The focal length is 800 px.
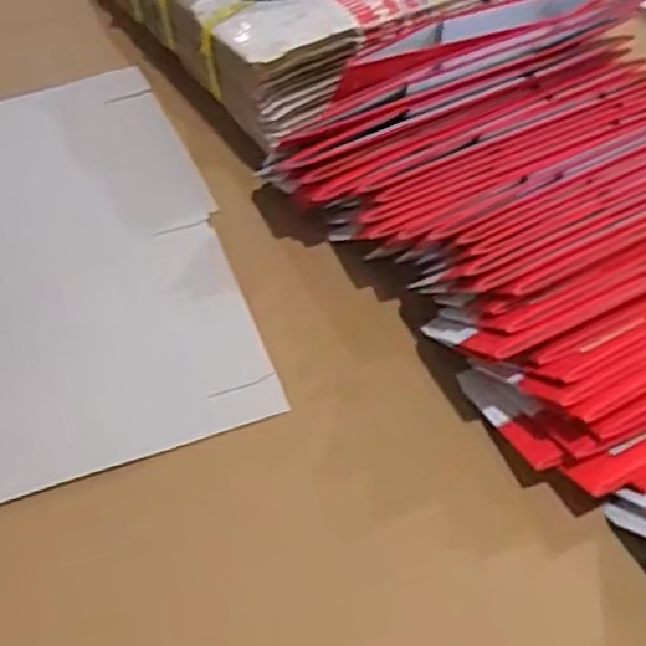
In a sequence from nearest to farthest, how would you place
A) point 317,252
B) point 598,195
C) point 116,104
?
point 598,195
point 317,252
point 116,104

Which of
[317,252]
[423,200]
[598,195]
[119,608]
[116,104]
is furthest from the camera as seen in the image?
[116,104]

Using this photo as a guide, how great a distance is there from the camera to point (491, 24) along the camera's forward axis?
2.279ft

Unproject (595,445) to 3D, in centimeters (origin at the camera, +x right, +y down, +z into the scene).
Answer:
(16.6, 7.4, 49.1)

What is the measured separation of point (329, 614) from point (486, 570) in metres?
0.097

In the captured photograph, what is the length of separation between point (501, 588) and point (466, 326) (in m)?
0.171

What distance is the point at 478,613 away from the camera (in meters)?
0.470

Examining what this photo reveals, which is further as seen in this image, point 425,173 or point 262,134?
point 262,134

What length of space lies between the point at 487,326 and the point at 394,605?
0.181 metres

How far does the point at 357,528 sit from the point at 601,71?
1.480 feet

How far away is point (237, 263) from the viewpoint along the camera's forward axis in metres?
0.683

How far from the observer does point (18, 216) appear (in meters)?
0.708

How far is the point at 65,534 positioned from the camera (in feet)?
1.667

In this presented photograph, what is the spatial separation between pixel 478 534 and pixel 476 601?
4.1 cm

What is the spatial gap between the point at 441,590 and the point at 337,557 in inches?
2.59

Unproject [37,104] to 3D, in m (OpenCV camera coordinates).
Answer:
(-0.302, -0.231, 0.832)

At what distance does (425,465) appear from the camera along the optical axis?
0.538 m

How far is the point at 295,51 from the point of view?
2.149 feet

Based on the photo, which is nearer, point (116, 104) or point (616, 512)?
point (616, 512)

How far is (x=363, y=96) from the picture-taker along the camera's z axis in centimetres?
64.1

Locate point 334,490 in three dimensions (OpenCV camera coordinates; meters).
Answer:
(0.008, 0.110, 0.529)

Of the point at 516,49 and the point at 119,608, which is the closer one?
the point at 119,608

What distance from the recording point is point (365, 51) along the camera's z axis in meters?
0.668
